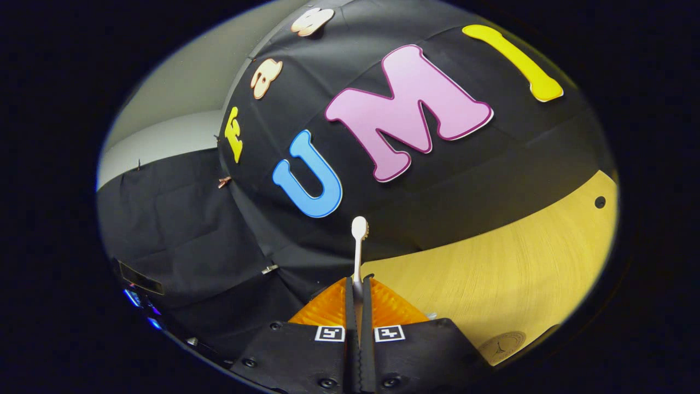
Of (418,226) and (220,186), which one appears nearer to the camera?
(418,226)

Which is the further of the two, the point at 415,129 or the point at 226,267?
the point at 226,267

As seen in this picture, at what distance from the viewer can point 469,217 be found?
1.357ft

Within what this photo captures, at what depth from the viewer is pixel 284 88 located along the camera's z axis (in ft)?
1.611

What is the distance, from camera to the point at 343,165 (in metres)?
0.529

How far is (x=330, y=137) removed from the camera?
1.634 ft

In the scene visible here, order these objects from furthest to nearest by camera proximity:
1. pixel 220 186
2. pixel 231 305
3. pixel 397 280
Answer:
pixel 220 186, pixel 231 305, pixel 397 280

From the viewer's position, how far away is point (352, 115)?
43.0cm

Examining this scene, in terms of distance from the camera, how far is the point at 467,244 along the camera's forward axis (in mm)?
428

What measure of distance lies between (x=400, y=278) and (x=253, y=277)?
0.800 m

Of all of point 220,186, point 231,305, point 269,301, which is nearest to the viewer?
point 231,305

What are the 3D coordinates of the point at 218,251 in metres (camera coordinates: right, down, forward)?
(-0.744, 0.315, 0.754)

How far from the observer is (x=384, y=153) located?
44.8 centimetres

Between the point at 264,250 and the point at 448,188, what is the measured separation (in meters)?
1.000

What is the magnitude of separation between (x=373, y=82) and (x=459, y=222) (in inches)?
19.45

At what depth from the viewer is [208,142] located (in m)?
1.065

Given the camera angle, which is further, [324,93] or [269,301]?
[269,301]

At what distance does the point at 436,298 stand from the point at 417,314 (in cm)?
34.3

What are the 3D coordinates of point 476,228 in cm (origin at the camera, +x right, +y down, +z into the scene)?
(36.4, 8.5, 41.8)

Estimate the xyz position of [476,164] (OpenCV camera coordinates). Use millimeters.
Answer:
(301, -102, 337)

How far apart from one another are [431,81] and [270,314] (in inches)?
53.31

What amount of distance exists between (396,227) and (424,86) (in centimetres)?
47.7

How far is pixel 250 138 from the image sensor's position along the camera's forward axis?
2.265 feet
